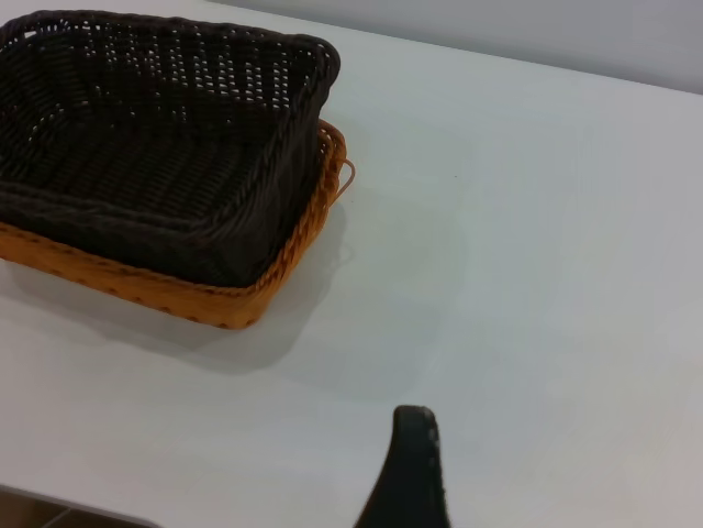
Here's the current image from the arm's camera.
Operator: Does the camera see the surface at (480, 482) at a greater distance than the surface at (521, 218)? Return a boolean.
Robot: false
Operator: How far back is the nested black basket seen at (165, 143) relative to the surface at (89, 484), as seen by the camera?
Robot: 17.4 centimeters
